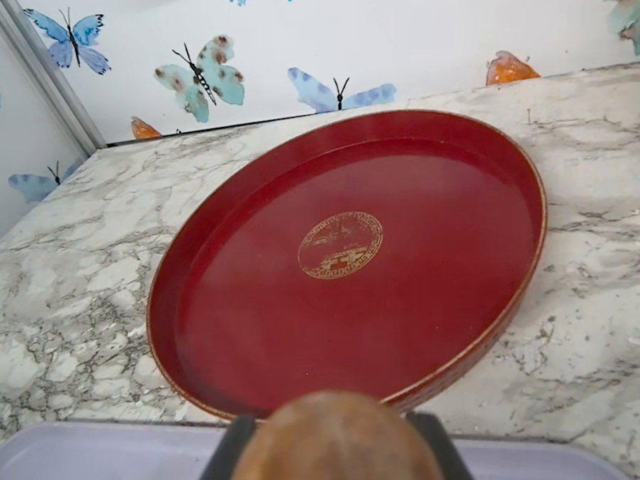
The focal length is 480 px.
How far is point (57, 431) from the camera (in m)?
0.324
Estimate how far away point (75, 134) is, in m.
0.786
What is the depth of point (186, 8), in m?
0.614
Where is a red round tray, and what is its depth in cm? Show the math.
Position in the image: (349, 270)
Opposite edges: (157, 273), (540, 251)
Apparent span = √((540 - 157)² + (273 - 251)²) = 384 px
Physical span ≈ 29.1 cm
Depth = focal length × physical span / apparent span = 480 × 29.1 / 384 = 36.4 cm
